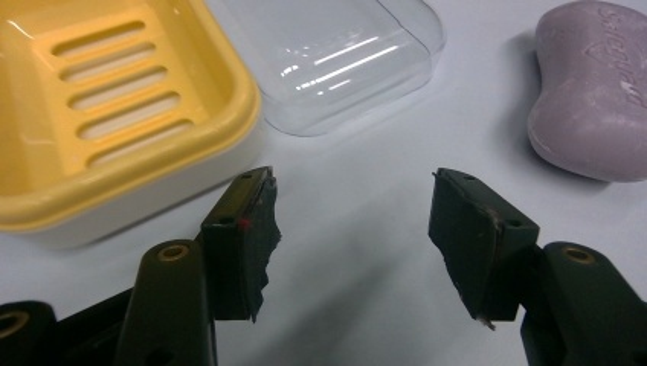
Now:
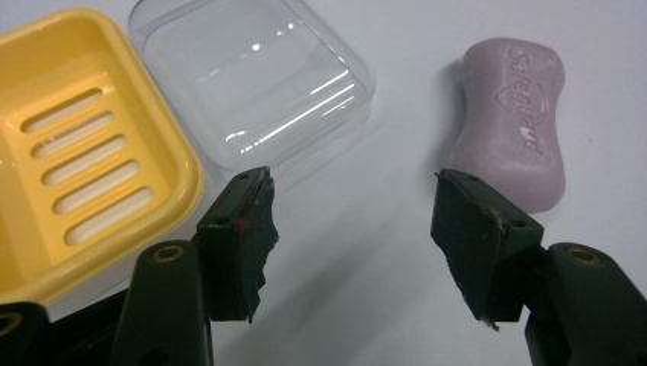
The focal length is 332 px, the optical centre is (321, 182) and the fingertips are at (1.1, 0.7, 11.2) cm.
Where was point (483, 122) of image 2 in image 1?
[574, 75]
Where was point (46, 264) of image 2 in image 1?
[61, 177]
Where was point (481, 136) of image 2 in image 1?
[574, 88]
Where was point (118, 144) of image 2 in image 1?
[158, 75]
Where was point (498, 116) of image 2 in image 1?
[592, 69]
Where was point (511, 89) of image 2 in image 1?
[605, 45]
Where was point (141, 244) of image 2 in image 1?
[170, 168]
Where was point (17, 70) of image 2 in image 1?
out of view
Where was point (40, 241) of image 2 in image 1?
[58, 163]
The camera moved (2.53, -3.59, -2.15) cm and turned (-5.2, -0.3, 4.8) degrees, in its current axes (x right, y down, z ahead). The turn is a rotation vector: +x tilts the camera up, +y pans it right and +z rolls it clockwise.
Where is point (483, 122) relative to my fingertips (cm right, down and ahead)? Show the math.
Same point in image 1: (574, 75)
Lens distortion: small
Corrected for the turn = (574, 75) rotated by (5.2, 0.3, -4.8) degrees = (575, 18)
Parallax in y = 18 − 122 = -104 px
Pixels from centre = 18 − 182 = -164 px
Depth = (focal length × move down − pixels from centre × move ahead) ÷ parallax = (332 × (-3.59) − (-164) × (-2.15)) ÷ (-104) = (-1191.88 − 352.6) ÷ (-104) = -1544.48 ÷ (-104) = 14.9 cm
Right of the camera = (x − centre x) × depth ÷ focal length = (483 − 321) × 14.9 ÷ 332 = 7.3 cm
Down from the camera = (y − centre y) × depth ÷ focal length = (122 − 182) × 14.9 ÷ 332 = -2.7 cm
Offset = (right, down, depth) − fingertips = (7.3, -2.7, 14.9) − (1.1, 0.7, 11.2) = (6.2, -3.4, 3.7) cm
Is that point where the fingertips would close? no
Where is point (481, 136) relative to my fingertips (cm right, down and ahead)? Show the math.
Same point in image 1: (574, 88)
Lens distortion: small
Corrected for the turn = (574, 88) rotated by (5.2, 0.3, -4.8) degrees = (575, 32)
Parallax in y = 32 − 136 = -104 px
Pixels from centre = 32 − 182 = -150 px
Depth = (focal length × move down − pixels from centre × move ahead) ÷ parallax = (332 × (-3.59) − (-150) × (-2.15)) ÷ (-104) = (-1191.88 − 322.5) ÷ (-104) = -1514.38 ÷ (-104) = 14.6 cm
Right of the camera = (x − centre x) × depth ÷ focal length = (481 − 321) × 14.6 ÷ 332 = 7.0 cm
Down from the camera = (y − centre y) × depth ÷ focal length = (136 − 182) × 14.6 ÷ 332 = -2.0 cm
Offset = (right, down, depth) − fingertips = (7.0, -2.0, 14.6) − (1.1, 0.7, 11.2) = (5.9, -2.7, 3.4) cm
Is that point where the fingertips would close? no
